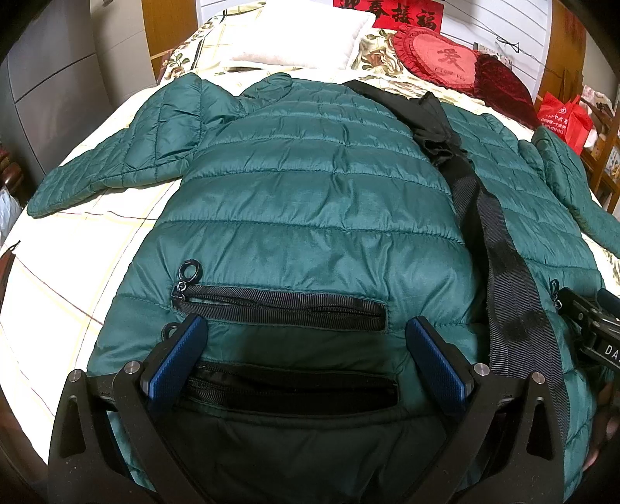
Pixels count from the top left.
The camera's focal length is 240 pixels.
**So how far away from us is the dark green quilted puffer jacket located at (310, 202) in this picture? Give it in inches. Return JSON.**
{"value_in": 5.5}

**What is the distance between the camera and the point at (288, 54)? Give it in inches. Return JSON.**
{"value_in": 20.5}

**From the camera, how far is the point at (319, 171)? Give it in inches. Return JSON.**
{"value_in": 6.2}

